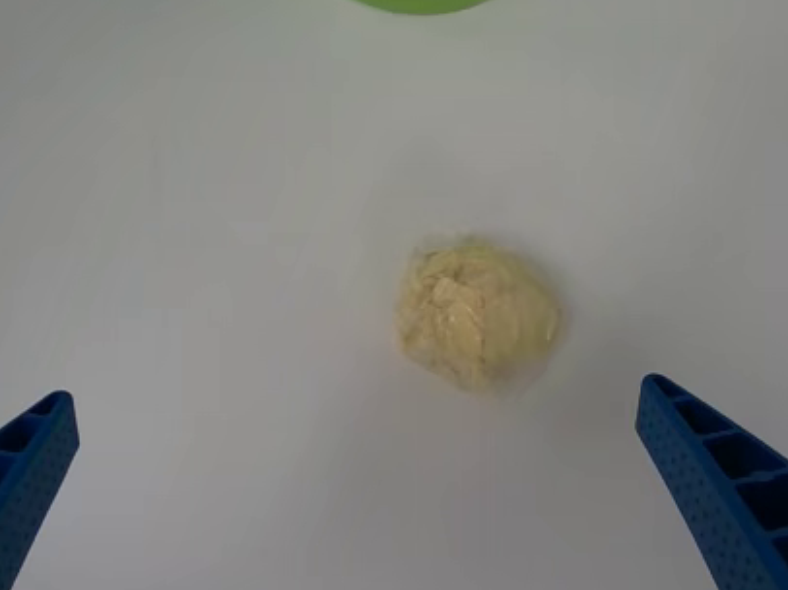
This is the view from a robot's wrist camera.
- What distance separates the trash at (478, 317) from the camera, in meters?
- 0.297 m.
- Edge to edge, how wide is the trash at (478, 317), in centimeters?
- 6.7 cm.
